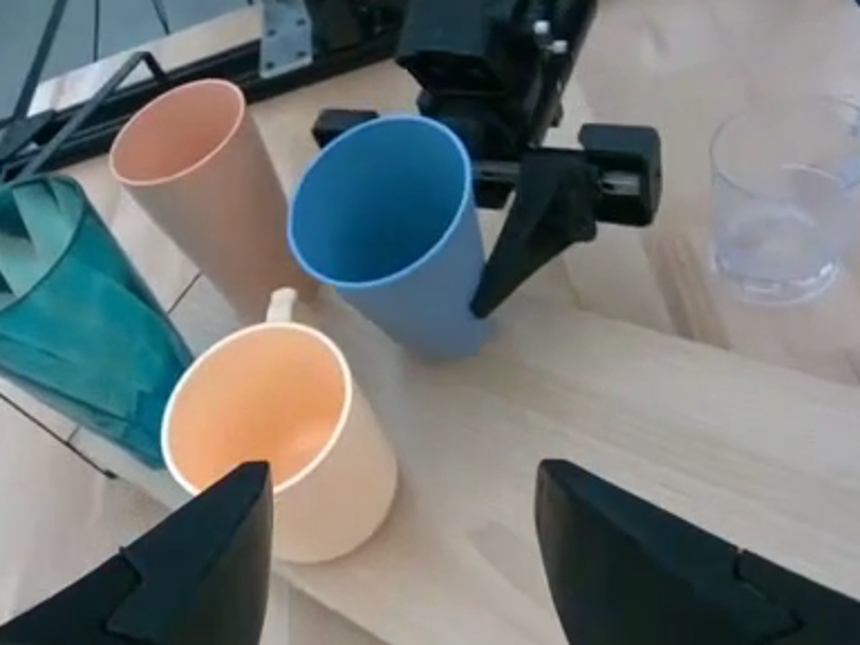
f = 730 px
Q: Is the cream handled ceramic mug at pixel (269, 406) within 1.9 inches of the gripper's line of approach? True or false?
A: False
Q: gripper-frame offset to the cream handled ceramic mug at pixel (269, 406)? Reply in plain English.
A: The fingertips will meet the cream handled ceramic mug at pixel (269, 406) after a gripper-frame move of 1.8 inches to the left, 3.0 inches down and 8.7 inches forward.
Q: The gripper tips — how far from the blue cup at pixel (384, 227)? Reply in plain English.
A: The blue cup at pixel (384, 227) sits 10.1 inches from the gripper's fingertips.
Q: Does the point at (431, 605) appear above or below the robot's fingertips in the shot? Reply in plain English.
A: In the shot, the point at (431, 605) is below the robot's fingertips.
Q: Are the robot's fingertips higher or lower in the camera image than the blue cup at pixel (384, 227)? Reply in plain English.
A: In the camera image, the robot's fingertips appear lower than the blue cup at pixel (384, 227).
